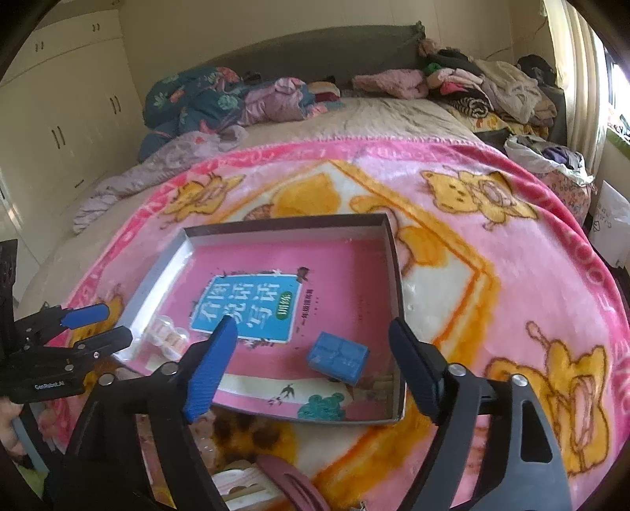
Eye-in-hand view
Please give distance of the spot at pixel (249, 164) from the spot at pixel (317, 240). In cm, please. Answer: About 38.6 cm.
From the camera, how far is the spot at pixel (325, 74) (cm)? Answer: 143.4 cm, roughly.
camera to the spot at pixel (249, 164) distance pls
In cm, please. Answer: Looks like 58.0 cm.
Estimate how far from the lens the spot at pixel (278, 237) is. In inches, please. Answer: Close to 12.6 in.
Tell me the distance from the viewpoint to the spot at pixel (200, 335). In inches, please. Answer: About 9.2 in.
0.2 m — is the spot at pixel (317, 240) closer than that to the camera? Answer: No.
